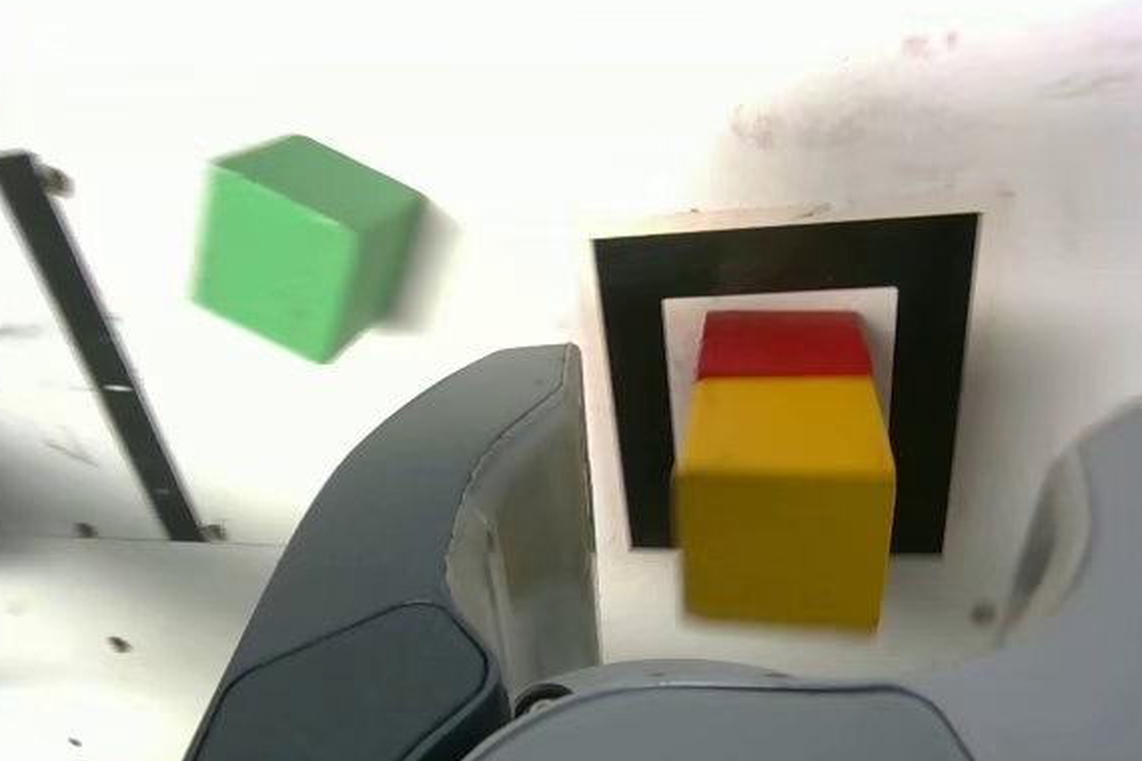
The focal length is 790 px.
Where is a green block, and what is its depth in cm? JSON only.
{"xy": [301, 247], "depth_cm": 19.0}
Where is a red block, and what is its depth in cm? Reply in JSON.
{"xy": [782, 341], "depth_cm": 19.5}
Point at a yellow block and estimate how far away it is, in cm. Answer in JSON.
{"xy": [782, 503], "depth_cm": 15.1}
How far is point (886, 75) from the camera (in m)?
0.180
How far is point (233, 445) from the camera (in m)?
0.280
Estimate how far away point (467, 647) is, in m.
0.070
